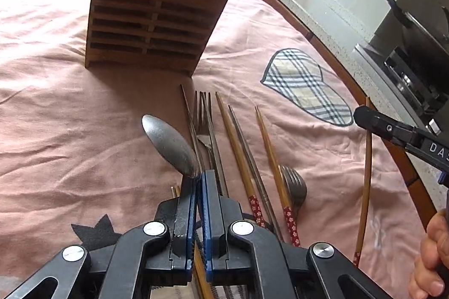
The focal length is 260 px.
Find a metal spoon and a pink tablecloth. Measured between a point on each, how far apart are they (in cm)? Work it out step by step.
Metal spoon: pixel (171, 146), depth ≈ 11.2 cm
Pink tablecloth: pixel (17, 155), depth ≈ 18.1 cm
Difference across the image ≈ 14.1 cm
Depth difference = 18.1 - 11.2 = 6.9 cm
Straight-line distance = √(difference across the image² + depth difference²) = √(14.1² + 6.9²) = 15.7 cm
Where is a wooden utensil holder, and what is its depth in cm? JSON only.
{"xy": [153, 20], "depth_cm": 26.8}
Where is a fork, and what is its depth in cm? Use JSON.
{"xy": [204, 113], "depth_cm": 30.0}
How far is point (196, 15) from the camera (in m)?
0.275
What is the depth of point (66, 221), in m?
0.166
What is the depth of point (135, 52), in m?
0.294
